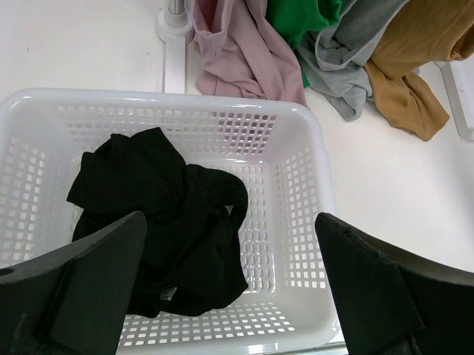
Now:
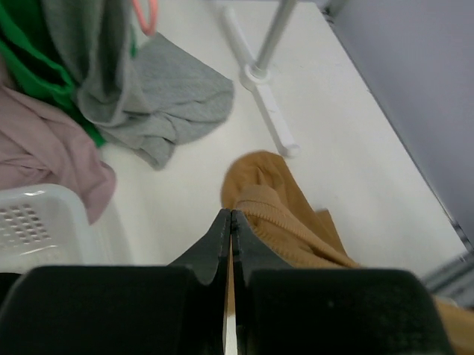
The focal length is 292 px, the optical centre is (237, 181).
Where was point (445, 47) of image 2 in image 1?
out of view
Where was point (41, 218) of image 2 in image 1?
[271, 134]
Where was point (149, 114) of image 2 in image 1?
[360, 67]
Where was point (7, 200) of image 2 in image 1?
[266, 109]
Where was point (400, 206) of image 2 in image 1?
out of view
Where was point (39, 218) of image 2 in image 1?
[269, 133]
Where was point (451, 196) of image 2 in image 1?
out of view
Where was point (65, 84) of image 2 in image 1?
[332, 19]
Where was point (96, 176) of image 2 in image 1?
hidden
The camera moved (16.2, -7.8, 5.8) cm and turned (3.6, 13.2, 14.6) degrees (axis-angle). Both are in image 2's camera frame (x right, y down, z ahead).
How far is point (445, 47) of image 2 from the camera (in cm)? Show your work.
Match in image 1: out of view, so can't triangulate
Depth by eye ≈ 59.9 cm
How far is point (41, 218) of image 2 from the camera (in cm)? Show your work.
Match in image 1: (271, 134)
Lens distortion: small
Without the rotation = (271, 134) rotated by (-3.6, -13.2, -14.6) degrees = (194, 154)
Disparity in x = 194 − 41 = 153 px
Pixels from centre = 194 − 237 = -43 px
Depth = (focal length × move right − pixels from centre × move ahead) / disparity = (292 × 16.2 − (-43) × 5.8) / 153 = (4730.4 − (-249.4)) / 153 = 4979.8 / 153 = 32.5 cm
